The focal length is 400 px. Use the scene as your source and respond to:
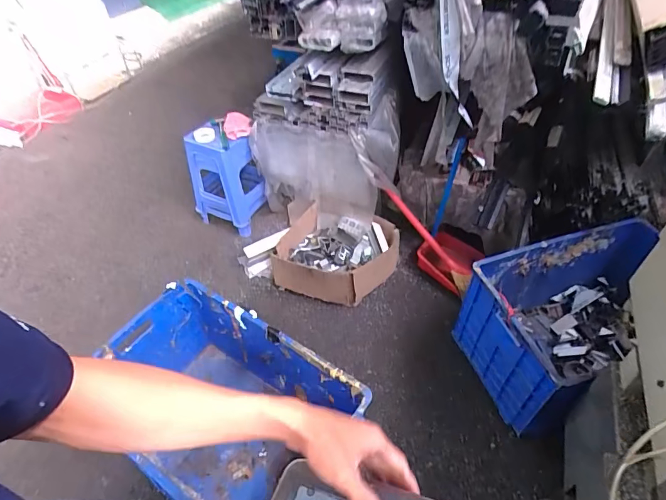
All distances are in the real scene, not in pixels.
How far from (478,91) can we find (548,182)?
0.77 meters

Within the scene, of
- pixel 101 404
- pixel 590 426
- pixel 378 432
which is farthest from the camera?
pixel 590 426

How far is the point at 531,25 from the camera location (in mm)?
1324

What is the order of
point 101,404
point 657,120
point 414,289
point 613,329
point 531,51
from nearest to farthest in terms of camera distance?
point 101,404
point 657,120
point 531,51
point 613,329
point 414,289

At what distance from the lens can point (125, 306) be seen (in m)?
2.01

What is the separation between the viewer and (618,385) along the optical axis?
0.99 metres

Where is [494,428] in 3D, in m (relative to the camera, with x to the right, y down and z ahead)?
(0.607, 0.669, 1.494)

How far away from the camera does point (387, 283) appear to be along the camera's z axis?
7.007 feet

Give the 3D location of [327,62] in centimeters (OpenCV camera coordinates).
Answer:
(-2.2, -83.0, 175.7)

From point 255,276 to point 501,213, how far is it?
4.047 feet

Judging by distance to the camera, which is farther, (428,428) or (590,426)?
(428,428)

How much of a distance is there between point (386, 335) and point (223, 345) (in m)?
0.71

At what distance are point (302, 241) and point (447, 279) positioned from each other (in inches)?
30.05

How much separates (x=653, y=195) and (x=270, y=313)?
1795 mm

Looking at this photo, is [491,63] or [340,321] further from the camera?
[340,321]

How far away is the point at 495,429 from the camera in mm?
1489

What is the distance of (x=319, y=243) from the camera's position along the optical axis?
6.747ft

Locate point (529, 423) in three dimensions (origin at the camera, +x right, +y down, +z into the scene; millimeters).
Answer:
(678, 599, 1372)

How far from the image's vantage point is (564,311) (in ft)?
5.77

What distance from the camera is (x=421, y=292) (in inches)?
79.04

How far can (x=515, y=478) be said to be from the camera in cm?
135.3

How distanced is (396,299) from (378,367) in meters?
0.40
